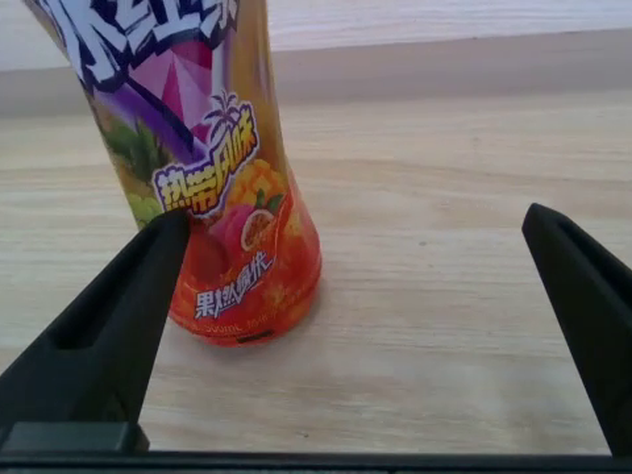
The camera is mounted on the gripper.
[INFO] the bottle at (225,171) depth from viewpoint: 131 mm
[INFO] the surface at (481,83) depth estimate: 345 mm
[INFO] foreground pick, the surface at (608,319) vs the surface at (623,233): The surface at (608,319)
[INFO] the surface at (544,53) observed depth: 381 mm
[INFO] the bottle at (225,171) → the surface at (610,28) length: 463 mm
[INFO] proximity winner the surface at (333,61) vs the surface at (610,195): The surface at (610,195)
